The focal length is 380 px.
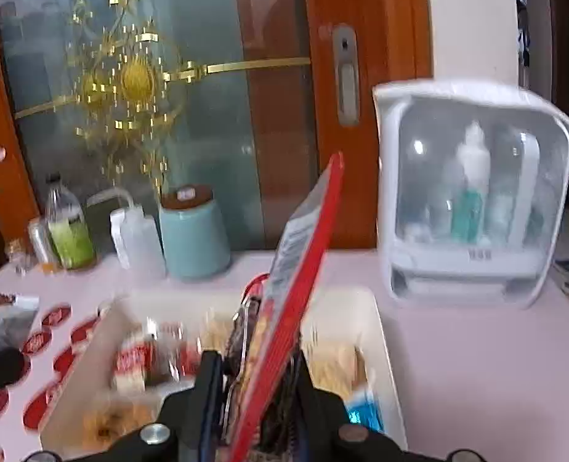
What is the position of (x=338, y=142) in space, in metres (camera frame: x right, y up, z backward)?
(0.090, 0.145, -0.601)

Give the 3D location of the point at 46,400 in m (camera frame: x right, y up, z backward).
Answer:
(-0.303, -0.214, -0.376)

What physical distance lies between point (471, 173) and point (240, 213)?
1.381 feet

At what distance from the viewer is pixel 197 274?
0.601 metres

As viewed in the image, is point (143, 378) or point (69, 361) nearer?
point (143, 378)

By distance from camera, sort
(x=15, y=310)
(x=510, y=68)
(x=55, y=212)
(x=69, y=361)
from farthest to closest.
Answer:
(x=55, y=212) > (x=510, y=68) > (x=69, y=361) > (x=15, y=310)

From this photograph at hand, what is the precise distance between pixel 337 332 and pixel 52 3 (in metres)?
0.746

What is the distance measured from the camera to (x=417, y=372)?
1.322 ft

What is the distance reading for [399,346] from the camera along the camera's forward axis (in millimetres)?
445

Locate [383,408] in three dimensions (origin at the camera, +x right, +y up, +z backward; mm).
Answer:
(94, -161, -312)

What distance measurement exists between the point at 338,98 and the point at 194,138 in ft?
0.836

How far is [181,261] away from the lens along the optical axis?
593 mm

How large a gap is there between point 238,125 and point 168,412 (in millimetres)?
583

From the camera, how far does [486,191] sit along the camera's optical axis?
441 millimetres

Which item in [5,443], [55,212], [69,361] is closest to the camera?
[5,443]

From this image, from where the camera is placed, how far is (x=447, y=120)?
423 millimetres

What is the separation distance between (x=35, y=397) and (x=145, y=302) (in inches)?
8.16

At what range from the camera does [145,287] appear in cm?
59.6

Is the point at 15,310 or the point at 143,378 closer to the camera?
the point at 15,310

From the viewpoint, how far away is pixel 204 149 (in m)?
0.646

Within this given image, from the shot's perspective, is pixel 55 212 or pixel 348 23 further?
pixel 55 212

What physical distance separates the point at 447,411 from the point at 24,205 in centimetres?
86.5

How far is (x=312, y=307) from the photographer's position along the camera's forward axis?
42.7cm
